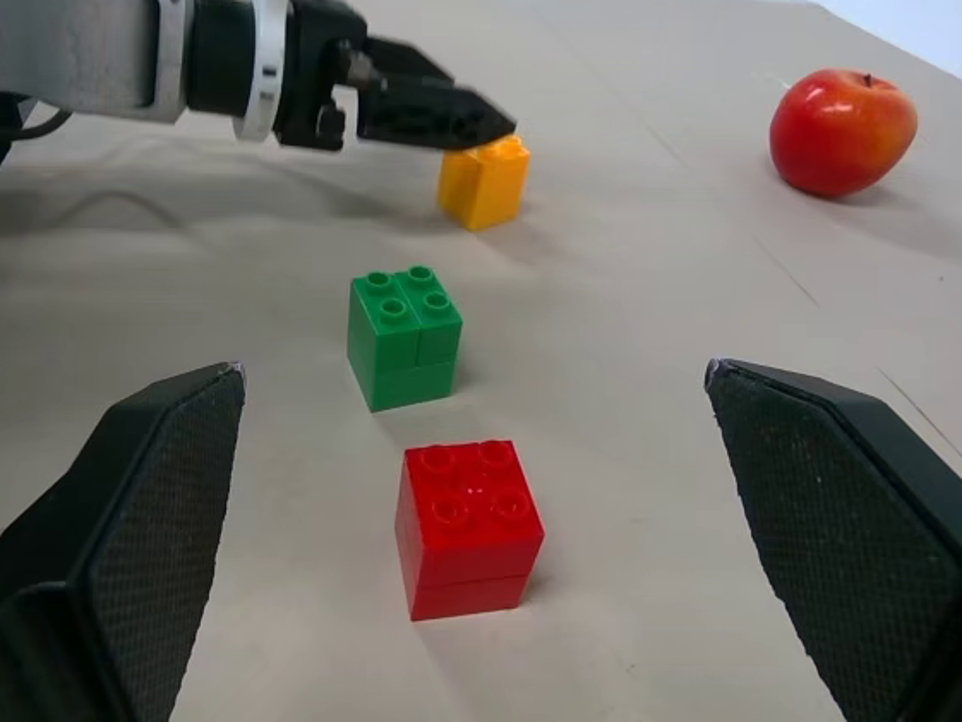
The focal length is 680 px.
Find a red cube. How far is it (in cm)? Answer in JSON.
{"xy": [468, 525], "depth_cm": 17.6}
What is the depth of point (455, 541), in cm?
17.3
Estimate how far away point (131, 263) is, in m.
0.295
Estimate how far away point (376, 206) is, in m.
0.352
